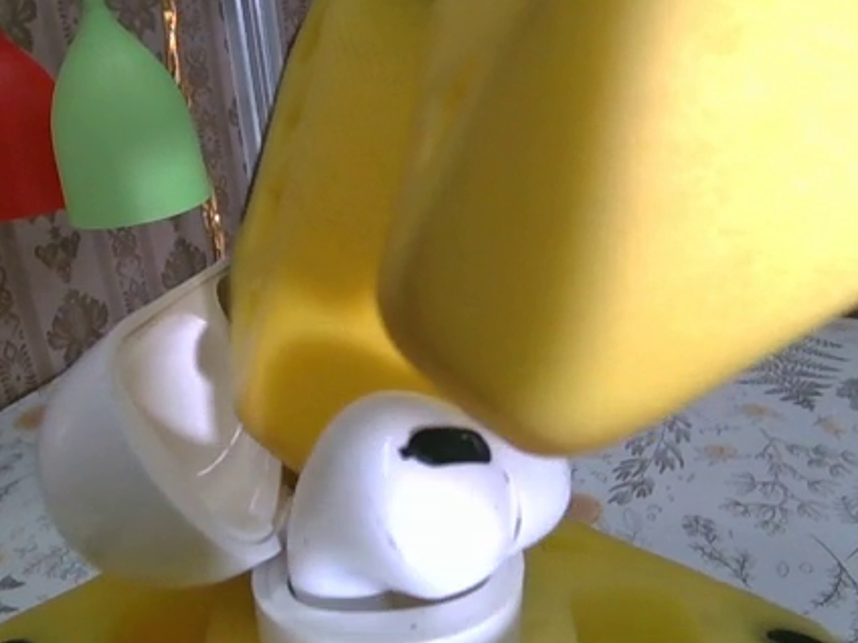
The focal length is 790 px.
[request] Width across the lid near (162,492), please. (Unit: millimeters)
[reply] 16 millimeters
